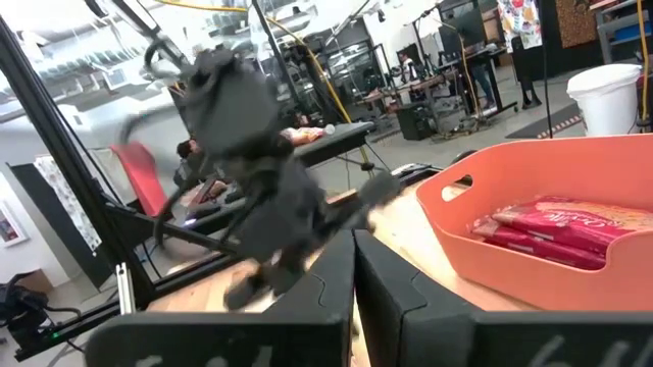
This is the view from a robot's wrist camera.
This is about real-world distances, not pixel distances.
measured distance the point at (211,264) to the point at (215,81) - 595 millimeters
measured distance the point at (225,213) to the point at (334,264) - 986 millimeters
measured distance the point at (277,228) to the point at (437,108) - 4250 millimeters
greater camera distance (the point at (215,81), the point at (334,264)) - the point at (215,81)
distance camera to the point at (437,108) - 4130 millimeters
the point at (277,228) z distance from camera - 260 millimeters
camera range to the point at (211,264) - 743 millimeters
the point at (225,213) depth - 1014 millimeters
